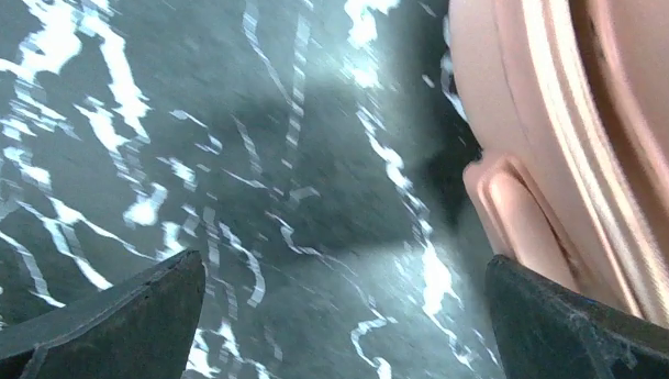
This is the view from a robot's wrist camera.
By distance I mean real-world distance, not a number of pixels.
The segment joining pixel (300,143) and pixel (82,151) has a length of 9.5 cm.
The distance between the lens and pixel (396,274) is 21.8 cm.
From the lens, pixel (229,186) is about 21.2 cm away.
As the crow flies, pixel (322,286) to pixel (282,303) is 2.0 cm.
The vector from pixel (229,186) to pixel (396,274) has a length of 8.5 cm.
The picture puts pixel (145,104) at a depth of 20.7 cm.
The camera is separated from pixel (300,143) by 20.9 cm.
